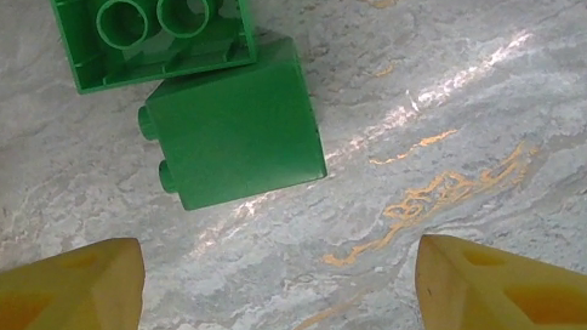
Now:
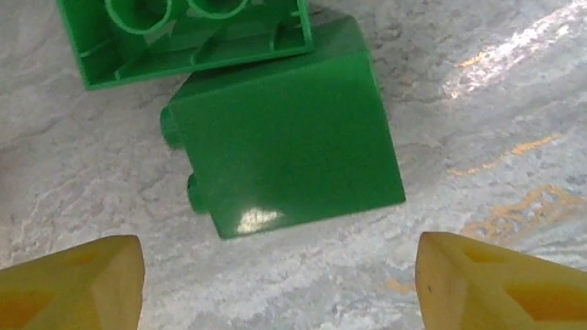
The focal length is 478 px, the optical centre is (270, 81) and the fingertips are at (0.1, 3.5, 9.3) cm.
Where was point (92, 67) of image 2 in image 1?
[84, 75]
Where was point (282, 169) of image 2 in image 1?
[235, 157]
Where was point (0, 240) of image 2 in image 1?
out of view
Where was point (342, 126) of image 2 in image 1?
[280, 119]
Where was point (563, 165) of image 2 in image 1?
[459, 155]
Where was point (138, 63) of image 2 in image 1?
[120, 73]
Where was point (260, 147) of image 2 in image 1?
[217, 137]
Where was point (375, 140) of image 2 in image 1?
[306, 132]
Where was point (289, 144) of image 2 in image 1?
[240, 135]
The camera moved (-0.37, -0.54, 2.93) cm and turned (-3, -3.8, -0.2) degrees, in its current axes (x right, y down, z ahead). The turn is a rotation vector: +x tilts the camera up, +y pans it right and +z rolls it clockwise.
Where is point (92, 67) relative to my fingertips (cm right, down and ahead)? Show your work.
In image 1: (84, 75)
Lens distortion: small
Corrected for the turn = (84, 75) rotated by (3, 3.8, 0.2) degrees = (119, 50)
Shift in x = 119 - 92 = 27 px
Pixels from centre = 119 - 270 = -151 px
Depth = (focal length × move right - pixels from centre × move ahead) / shift = (478 × (-0.37) - (-151) × 2.93) / 27 = (-176.86 - (-442.43)) / 27 = 265.57 / 27 = 9.8 cm
Right of the camera = (x - centre x) × depth / focal length = (92 - 270) × 9.8 / 478 = -3.6 cm
Down from the camera = (y - centre y) × depth / focal length = (67 - 81) × 9.8 / 478 = -0.3 cm
Offset = (right, down, depth) - fingertips = (-3.6, -0.3, 9.8) - (0.1, 3.5, 9.3) = (-3.7, -3.8, 0.5) cm
Between the fingers? no
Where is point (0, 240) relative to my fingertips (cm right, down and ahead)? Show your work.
In image 1: out of view, so can't triangulate
Depth by eye ≈ 14.2 cm
Right of the camera = (x - centre x) × depth / focal length = (0 - 270) × 14.2 / 478 = -8.0 cm
Down from the camera = (y - centre y) × depth / focal length = (240 - 81) × 14.2 / 478 = 4.7 cm
Offset = (right, down, depth) - fingertips = (-8.0, 4.7, 14.2) - (0.1, 3.5, 9.3) = (-8.1, 1.2, 4.9) cm
Between the fingers? no
